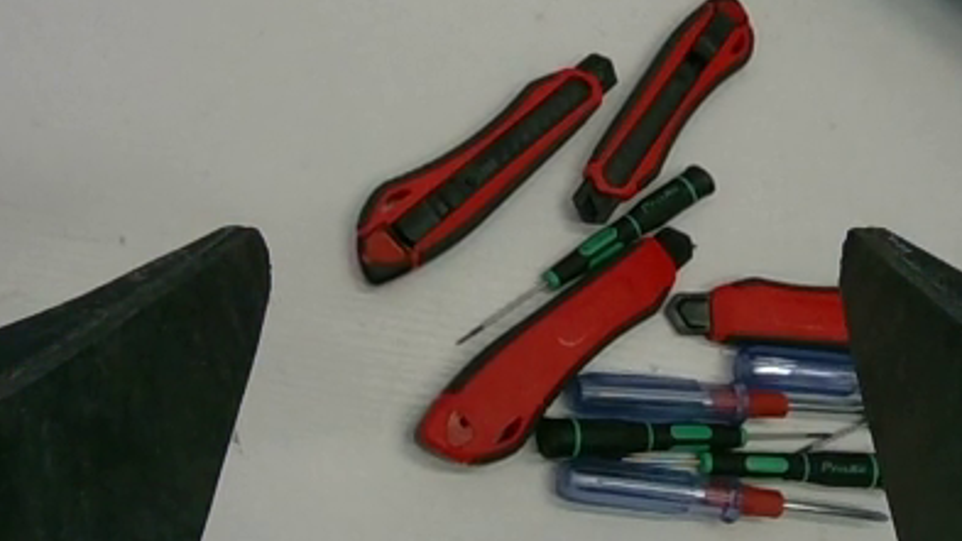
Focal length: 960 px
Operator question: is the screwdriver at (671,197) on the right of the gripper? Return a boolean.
true

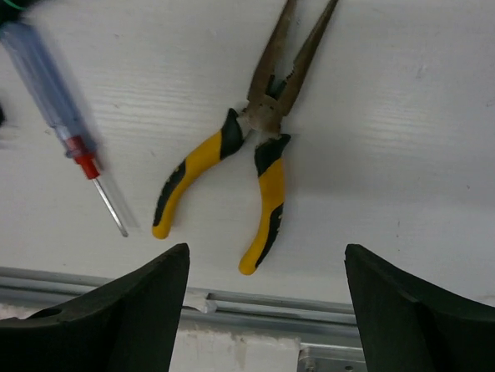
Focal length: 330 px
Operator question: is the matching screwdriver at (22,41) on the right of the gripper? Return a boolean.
false

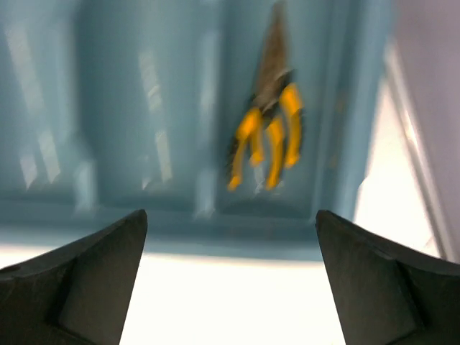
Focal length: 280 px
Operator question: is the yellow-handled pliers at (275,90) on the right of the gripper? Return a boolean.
true

